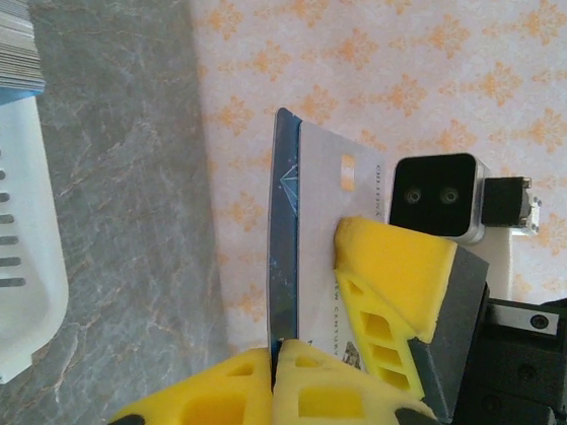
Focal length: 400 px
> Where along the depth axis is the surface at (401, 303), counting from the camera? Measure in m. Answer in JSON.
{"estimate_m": 0.112}
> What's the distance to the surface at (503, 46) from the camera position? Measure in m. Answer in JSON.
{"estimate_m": 0.544}
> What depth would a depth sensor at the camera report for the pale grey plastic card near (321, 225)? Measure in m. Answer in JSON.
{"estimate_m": 0.110}
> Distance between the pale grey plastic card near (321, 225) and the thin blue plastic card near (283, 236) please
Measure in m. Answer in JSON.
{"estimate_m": 0.016}
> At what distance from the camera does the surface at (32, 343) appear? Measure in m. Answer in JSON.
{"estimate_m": 0.159}
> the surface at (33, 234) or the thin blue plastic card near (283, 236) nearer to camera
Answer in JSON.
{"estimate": "thin blue plastic card near (283, 236)"}
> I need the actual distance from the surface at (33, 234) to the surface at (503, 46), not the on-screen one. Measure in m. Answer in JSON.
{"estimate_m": 0.601}
